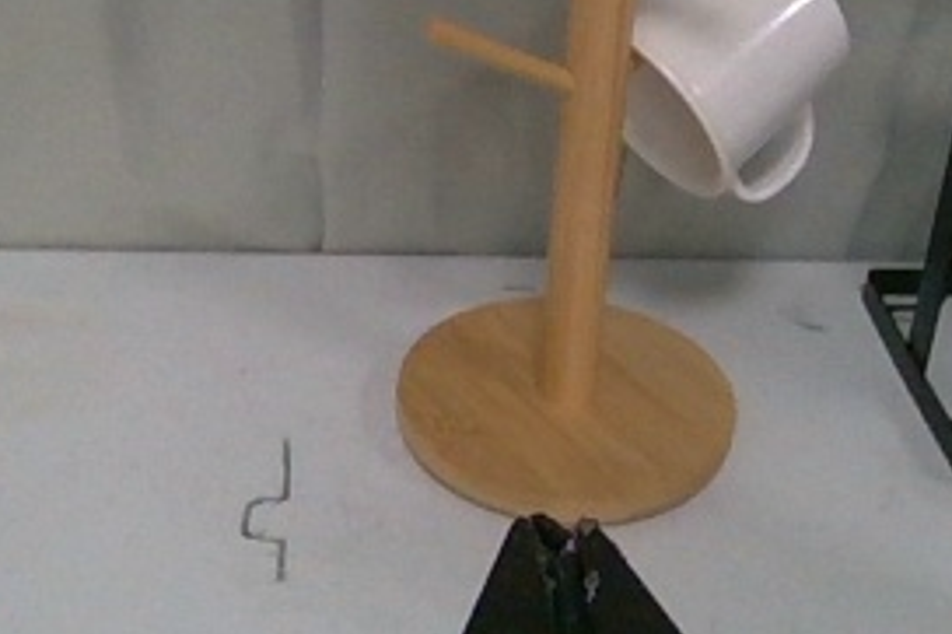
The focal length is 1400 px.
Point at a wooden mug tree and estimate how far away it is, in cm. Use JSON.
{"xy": [554, 404], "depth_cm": 51.0}
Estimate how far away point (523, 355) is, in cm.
53.5
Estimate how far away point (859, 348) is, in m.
0.57
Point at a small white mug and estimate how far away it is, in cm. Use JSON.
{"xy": [740, 29], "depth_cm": 44.8}
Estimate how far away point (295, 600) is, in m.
0.45
